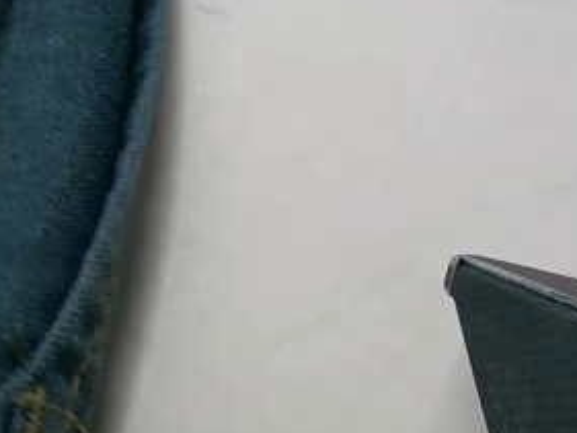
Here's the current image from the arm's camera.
depth of pixel (395, 189) (cm): 12.8
measured distance pixel (321, 74) to pixel (163, 70) (cm): 2.6
pixel (311, 323) distance from lens (cm): 12.4
pixel (569, 232) z-depth (cm): 12.3
pixel (321, 74) camera depth (cm): 13.4
viewer distance to pixel (345, 280) (cm): 12.6
